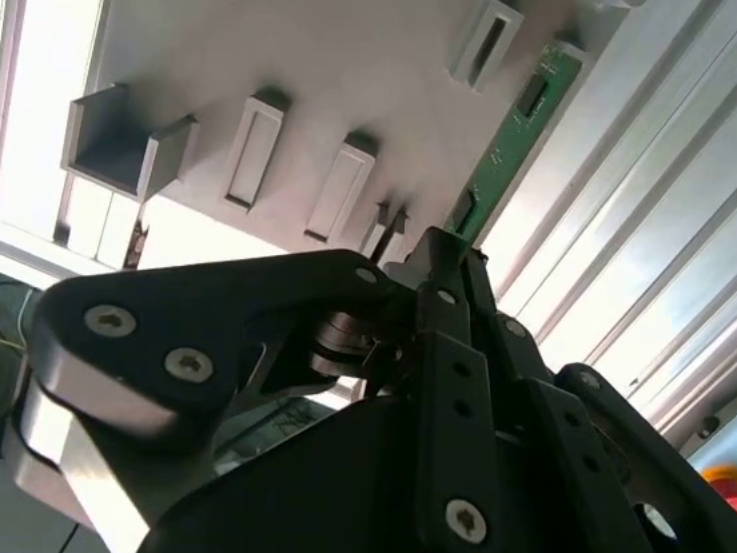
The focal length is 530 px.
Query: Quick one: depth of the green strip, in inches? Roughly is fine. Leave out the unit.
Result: 6
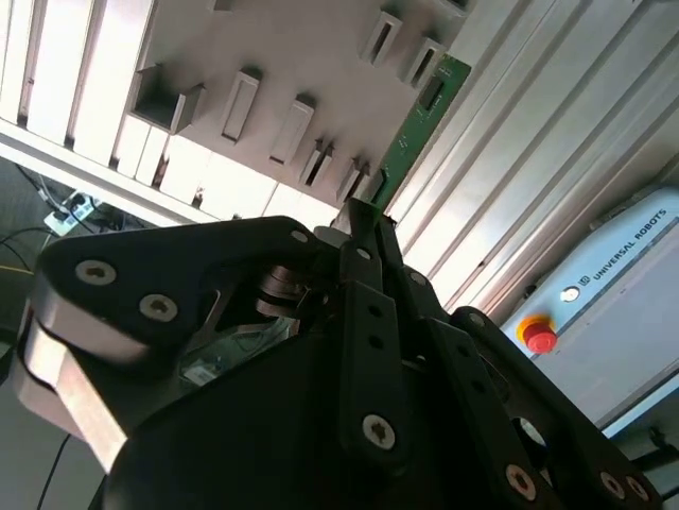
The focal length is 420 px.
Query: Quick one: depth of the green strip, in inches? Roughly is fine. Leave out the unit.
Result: 6
